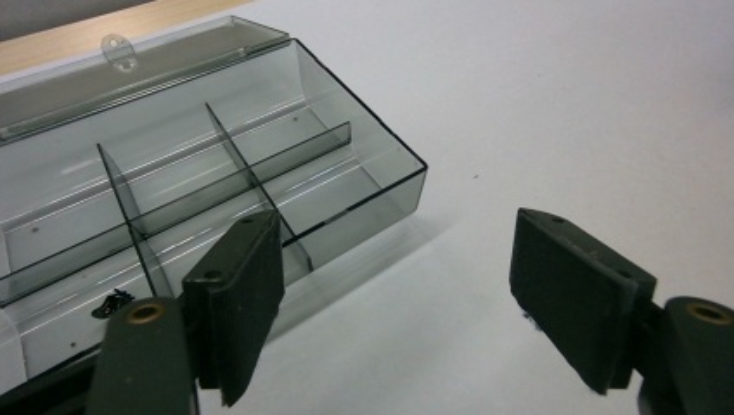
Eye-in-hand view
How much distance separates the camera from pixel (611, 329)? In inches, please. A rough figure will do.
3 in.

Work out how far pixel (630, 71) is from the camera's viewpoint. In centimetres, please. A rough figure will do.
29 cm.

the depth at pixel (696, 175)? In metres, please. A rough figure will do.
0.23 m.

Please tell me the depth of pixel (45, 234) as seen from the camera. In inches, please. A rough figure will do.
8 in.

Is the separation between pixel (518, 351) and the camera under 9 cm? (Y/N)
N.

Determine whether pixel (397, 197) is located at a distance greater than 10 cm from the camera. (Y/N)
Y.

